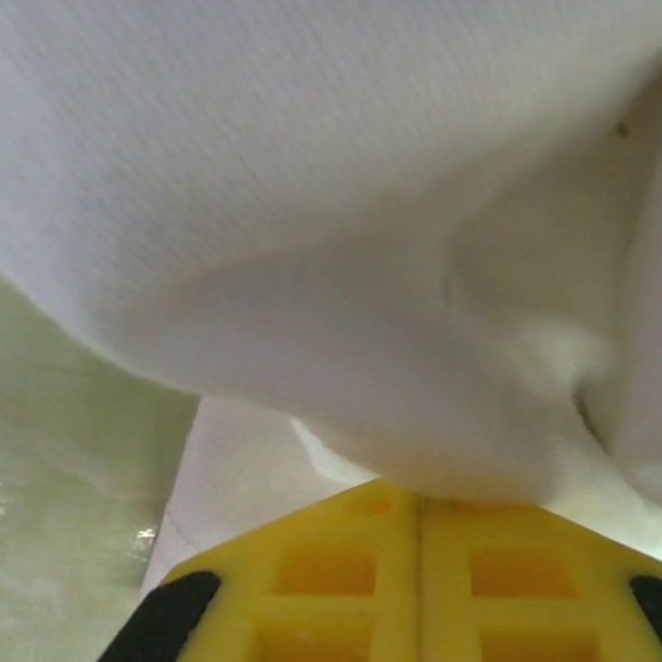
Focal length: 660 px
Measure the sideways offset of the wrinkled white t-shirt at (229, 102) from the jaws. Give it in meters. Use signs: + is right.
-0.02
